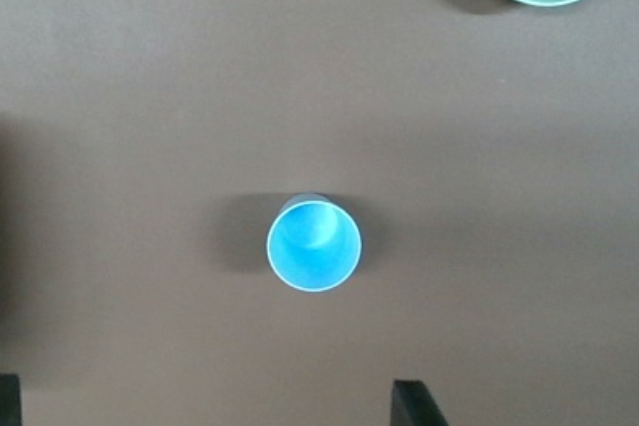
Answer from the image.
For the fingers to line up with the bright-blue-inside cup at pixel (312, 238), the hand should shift 7.1 centimeters right.
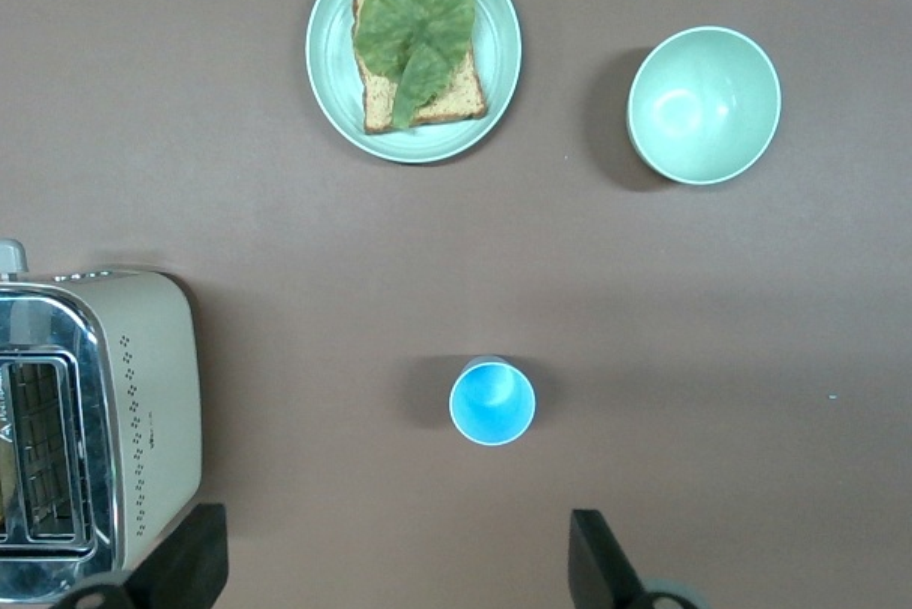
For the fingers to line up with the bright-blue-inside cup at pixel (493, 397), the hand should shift 6.8 centimeters right.
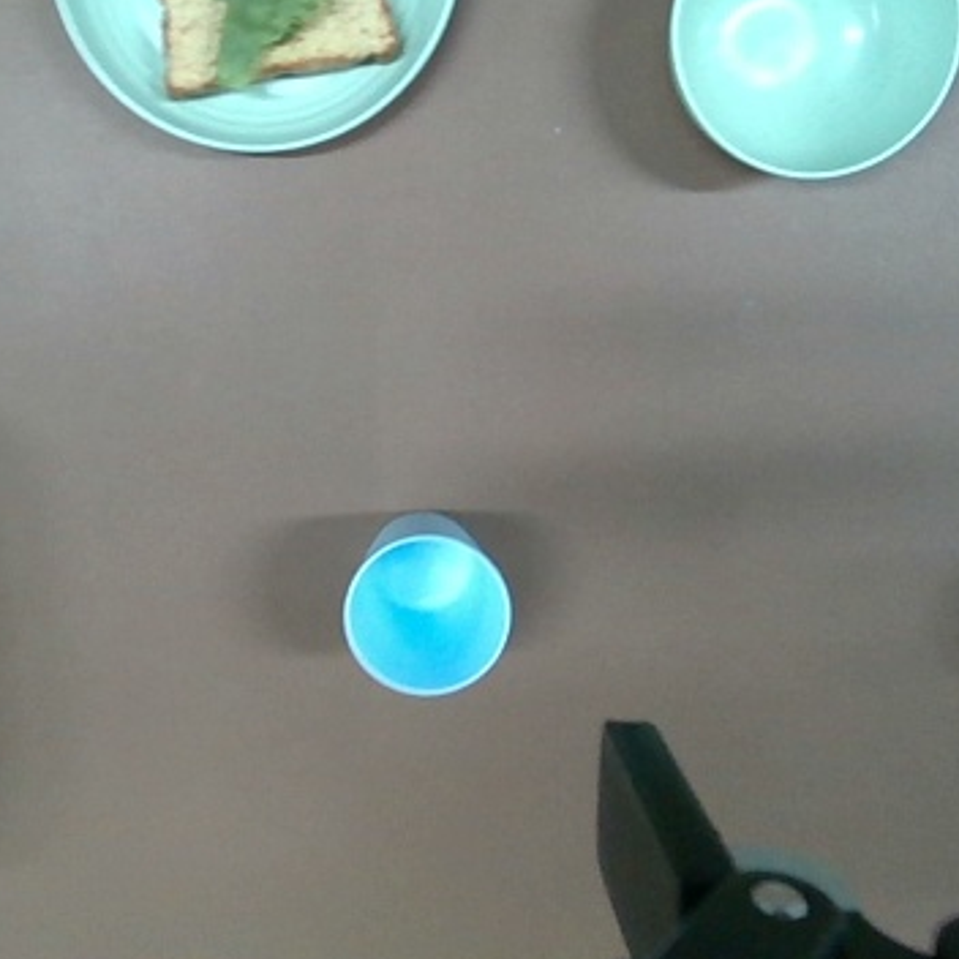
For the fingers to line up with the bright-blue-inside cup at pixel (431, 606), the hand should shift 4.9 centimeters right.
